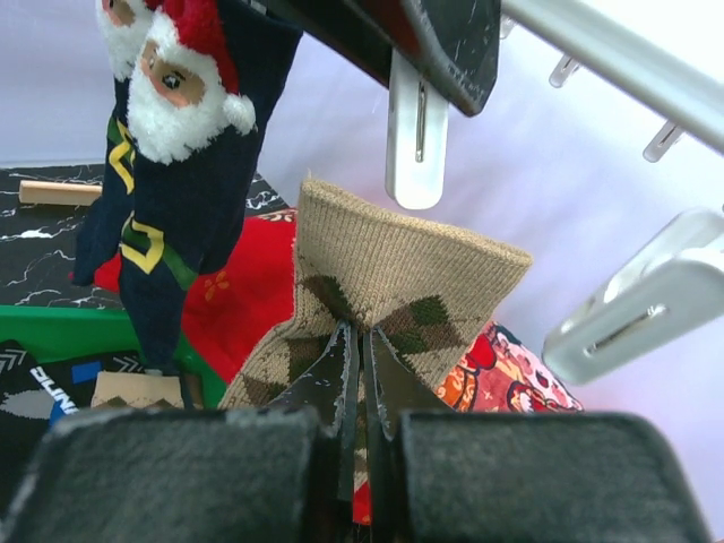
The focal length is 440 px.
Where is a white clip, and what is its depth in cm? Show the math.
Location: (419, 108)
Edges: (388, 129), (447, 131)
Span in pixels = sqrt((447 - 388)^2 + (131 - 129)^2) = 59 px
True span ≈ 1.6 cm
Depth = focal length * true span / span in pixels = 440 * 1.6 / 59 = 11.9 cm
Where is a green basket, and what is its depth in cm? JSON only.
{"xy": [57, 334], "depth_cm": 37.8}
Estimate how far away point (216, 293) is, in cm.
41.8
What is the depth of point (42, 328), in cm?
37.1
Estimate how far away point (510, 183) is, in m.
0.592
